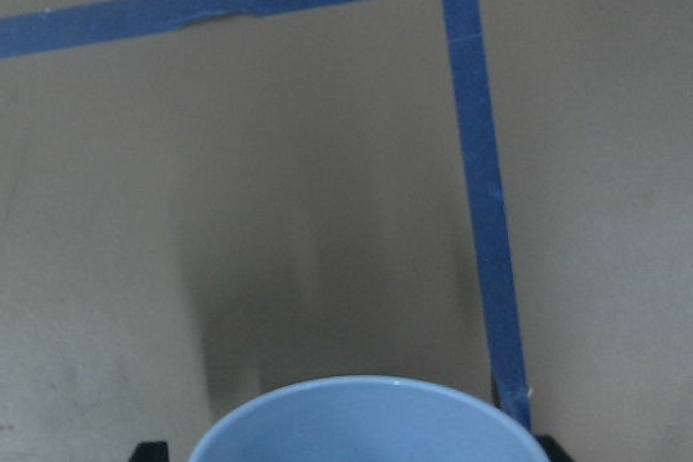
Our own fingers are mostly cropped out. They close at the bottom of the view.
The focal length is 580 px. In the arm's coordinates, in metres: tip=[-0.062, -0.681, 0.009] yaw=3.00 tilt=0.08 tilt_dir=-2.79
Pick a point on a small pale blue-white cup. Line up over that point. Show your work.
Small pale blue-white cup: at (340, 458)
Going straight down, the gripper lands at: (341, 451)
Offset right in the image: about -0.001 m
Offset up in the image: about 0.000 m
Image right, in the arm's axes = (cos(yaw), sin(yaw)) = (cos(3.00), sin(3.00)) = (-0.990, 0.141)
Image up, in the arm's axes = (-sin(yaw), cos(yaw)) = (-0.141, -0.990)
Move = offset right * image right + offset up * image up = -0.001 * (-0.990, 0.141) + 0.000 * (-0.141, -0.990) = (0.001, 0.000) m
Goal = tip + move = (-0.062, -0.681) + (0.001, 0.000) = (-0.061, -0.681) m
Length of the move = sqrt(0.001^2 + 0.000^2) = 0.001 m
Lined up to begin with (within 0.02 m)? 0.001 < 0.02, so yes
